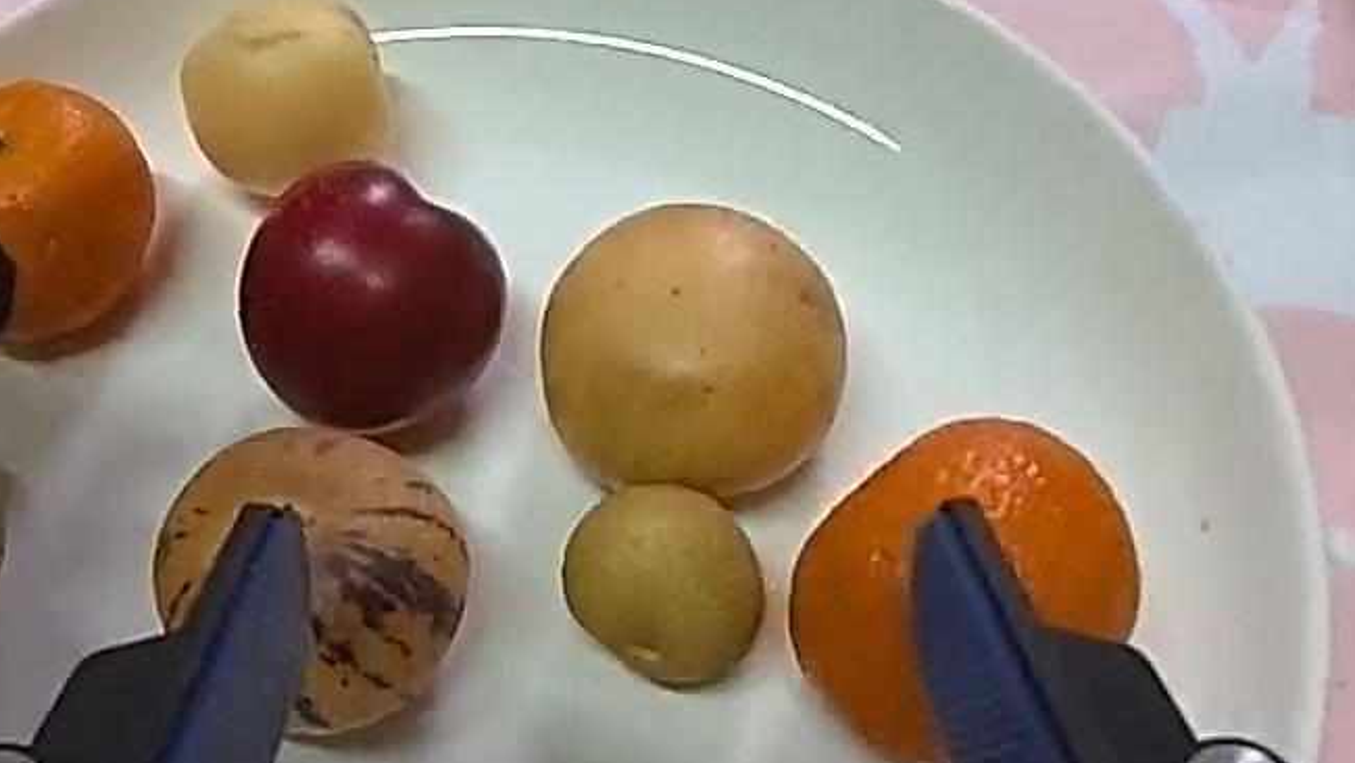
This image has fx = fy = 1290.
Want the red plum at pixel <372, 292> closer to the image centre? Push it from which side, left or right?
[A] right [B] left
[B]
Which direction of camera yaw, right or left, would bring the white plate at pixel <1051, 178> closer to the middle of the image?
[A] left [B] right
[B]
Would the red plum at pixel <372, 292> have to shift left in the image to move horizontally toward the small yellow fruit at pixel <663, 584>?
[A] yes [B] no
[B]
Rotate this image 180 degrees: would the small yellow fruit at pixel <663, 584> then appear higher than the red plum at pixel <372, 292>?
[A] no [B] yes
[B]
